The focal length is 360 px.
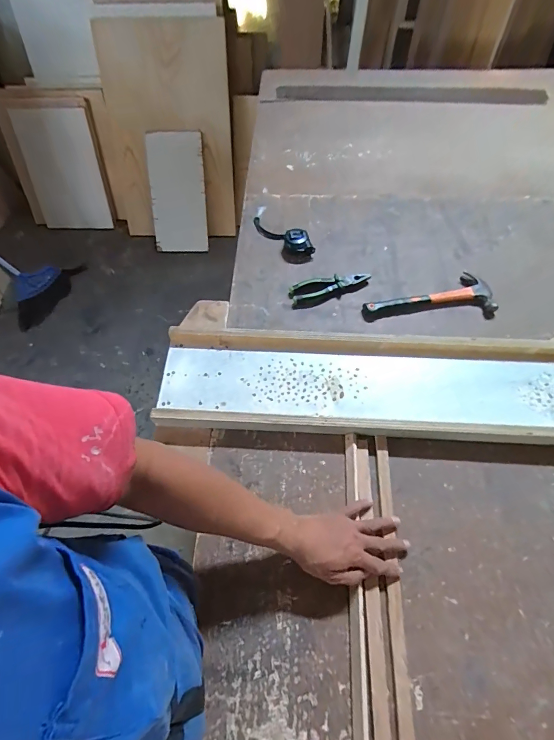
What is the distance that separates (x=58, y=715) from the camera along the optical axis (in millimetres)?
178

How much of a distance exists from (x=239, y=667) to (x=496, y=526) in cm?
43.3

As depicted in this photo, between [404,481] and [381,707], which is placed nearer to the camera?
[381,707]

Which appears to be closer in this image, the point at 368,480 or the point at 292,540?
the point at 292,540

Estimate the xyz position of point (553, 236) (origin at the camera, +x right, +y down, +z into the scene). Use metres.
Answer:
(0.641, -0.309, 0.843)

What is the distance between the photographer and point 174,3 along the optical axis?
1408 mm

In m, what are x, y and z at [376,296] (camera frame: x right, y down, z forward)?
(0.210, -0.155, 0.768)

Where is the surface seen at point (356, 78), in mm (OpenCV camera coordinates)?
(257, -948, 1184)

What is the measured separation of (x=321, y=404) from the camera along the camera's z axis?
65.4 cm

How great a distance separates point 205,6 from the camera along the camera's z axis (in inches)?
56.44

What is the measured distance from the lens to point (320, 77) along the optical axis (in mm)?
1213

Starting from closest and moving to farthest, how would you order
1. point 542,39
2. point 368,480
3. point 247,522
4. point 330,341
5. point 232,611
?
point 247,522
point 232,611
point 368,480
point 330,341
point 542,39

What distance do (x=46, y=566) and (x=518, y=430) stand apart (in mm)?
663

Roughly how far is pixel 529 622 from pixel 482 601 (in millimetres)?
63

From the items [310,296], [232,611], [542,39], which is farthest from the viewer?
[542,39]

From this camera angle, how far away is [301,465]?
61.9 cm

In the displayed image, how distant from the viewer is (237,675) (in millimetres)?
491

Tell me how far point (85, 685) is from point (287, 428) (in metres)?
0.471

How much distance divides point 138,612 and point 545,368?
739mm

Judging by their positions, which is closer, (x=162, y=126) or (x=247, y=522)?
(x=247, y=522)

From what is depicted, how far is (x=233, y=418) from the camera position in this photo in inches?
24.40

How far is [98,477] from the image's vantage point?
0.305m

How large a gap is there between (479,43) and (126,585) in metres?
1.864
